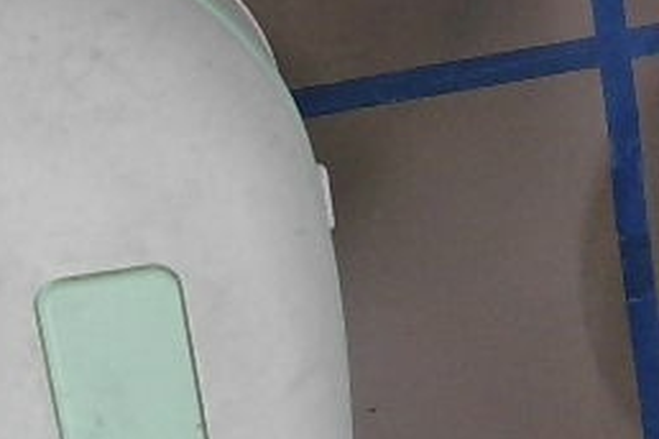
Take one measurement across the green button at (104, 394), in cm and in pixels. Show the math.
Actual size ~ 2.5 cm
Edge pixels: (55, 403), (196, 378)
Size in the image = sqrt((196 - 55)**2 + (403 - 378)**2) = 143 px
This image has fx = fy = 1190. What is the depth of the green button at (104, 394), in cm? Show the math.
Depth = focal length * actual size / size in the image = 1190 * 2.5 / 143 = 20.8 cm
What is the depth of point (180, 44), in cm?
20.9
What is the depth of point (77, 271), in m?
0.207
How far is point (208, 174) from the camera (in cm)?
20.7
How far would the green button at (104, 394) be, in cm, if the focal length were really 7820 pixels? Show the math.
Depth = focal length * actual size / size in the image = 7820 * 2.5 / 143 = 136.7 cm
